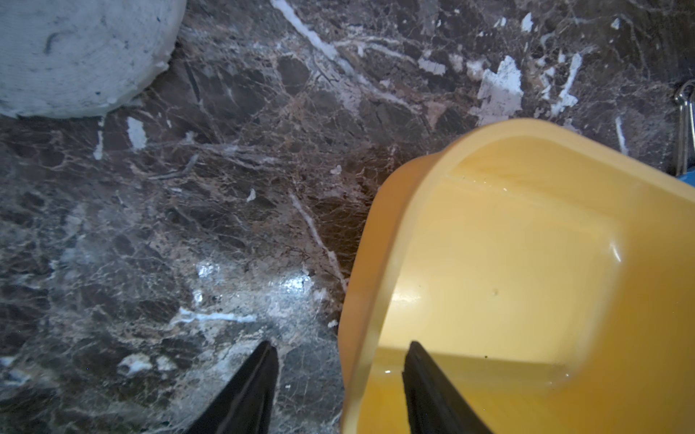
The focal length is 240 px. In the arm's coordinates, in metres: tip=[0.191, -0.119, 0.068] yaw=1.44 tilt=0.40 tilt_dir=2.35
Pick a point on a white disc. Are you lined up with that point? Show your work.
White disc: at (75, 56)
Where the gripper would land: (341, 353)
Gap right in the picture ≈ -0.099 m
Gap up in the picture ≈ 0.110 m
Picture right, in the arm's axes = (cos(yaw), sin(yaw)) = (cos(1.44), sin(1.44)) = (0.130, 0.991)
Picture up, in the arm's axes = (-sin(yaw), cos(yaw)) = (-0.991, 0.130)
Move = gap right · picture right + gap up · picture up = -0.099 · (0.130, 0.991) + 0.110 · (-0.991, 0.130) = (-0.122, -0.084) m
New position = tip + move = (0.191, -0.119) + (-0.122, -0.084) = (0.069, -0.203) m
Length of the move = √((-0.122)² + (-0.084)²) = 0.148 m
Lined up (within 0.02 m)? 0.148 ≥ 0.02, so no
